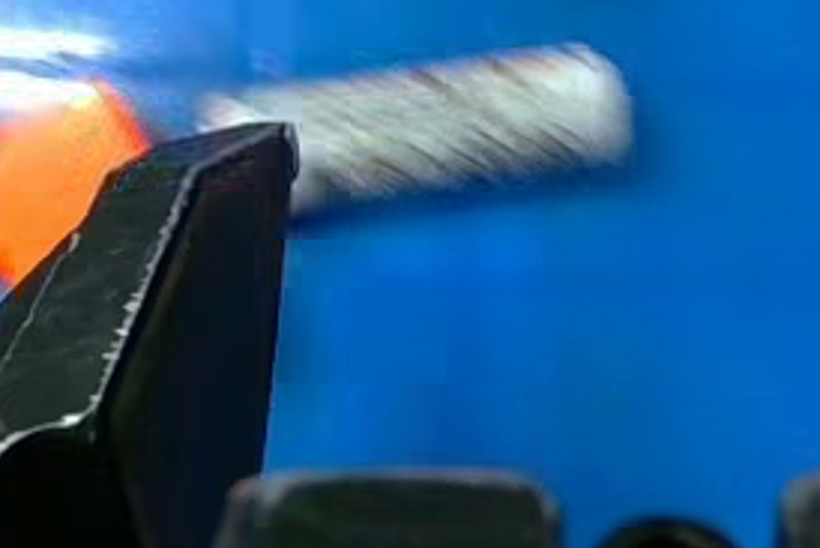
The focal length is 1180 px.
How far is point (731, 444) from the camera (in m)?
0.137
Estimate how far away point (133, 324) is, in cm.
6.5
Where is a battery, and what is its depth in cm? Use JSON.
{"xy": [513, 115], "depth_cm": 13.2}
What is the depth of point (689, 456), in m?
0.136
